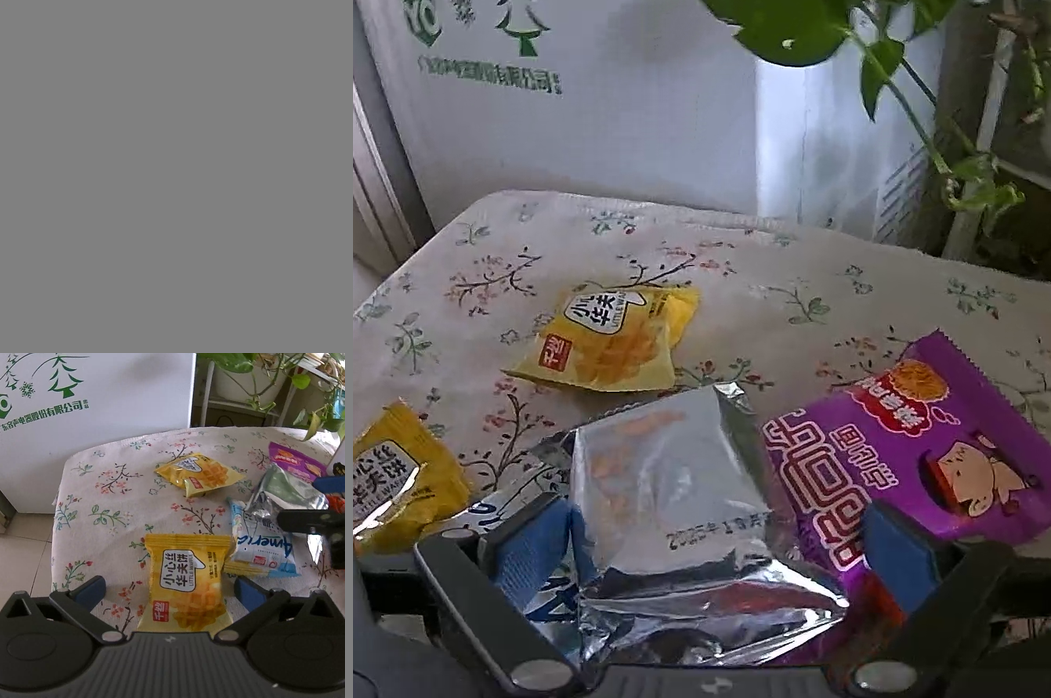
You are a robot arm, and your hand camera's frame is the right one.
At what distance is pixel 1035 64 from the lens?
0.19 m

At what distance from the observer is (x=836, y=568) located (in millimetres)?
145

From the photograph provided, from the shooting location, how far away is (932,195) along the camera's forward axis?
1.722ft

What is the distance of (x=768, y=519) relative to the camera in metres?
0.13

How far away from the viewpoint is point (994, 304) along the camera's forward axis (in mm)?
263

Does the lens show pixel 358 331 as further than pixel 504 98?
No

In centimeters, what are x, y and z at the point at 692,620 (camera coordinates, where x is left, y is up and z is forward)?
(0.2, -5.8, 11.5)

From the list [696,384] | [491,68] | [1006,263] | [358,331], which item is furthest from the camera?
[1006,263]

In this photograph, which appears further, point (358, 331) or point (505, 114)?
point (505, 114)

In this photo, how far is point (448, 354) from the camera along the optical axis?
253mm

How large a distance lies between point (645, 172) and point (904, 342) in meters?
0.19

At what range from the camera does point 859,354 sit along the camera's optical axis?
0.792ft

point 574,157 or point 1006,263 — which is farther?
point 1006,263

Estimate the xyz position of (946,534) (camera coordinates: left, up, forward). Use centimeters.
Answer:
(-6.9, -5.2, 14.8)

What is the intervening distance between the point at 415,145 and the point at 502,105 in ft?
0.80

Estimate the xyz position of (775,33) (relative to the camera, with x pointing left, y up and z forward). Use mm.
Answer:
(-25, 110, 181)

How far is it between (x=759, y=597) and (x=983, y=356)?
0.17 metres

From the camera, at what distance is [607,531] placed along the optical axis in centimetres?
12.9

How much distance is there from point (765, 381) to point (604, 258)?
11.7 centimetres

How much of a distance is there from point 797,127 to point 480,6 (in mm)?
245

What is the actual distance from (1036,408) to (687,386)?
5.84 inches

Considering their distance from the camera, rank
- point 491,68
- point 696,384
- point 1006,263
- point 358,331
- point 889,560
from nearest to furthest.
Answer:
point 889,560 → point 696,384 → point 358,331 → point 491,68 → point 1006,263

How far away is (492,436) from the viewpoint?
8.58 inches
